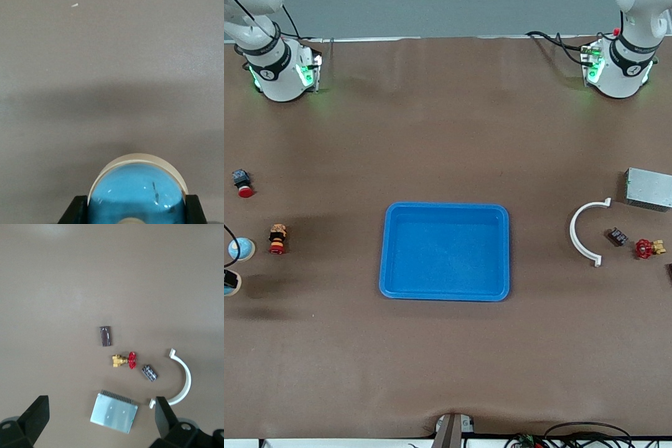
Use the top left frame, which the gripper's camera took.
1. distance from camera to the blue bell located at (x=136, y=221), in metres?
0.130
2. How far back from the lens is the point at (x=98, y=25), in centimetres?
23.7
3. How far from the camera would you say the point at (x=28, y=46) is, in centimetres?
25.3
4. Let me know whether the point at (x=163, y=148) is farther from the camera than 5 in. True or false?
true
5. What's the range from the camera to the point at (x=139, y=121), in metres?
0.239
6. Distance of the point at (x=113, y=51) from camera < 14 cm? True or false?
false
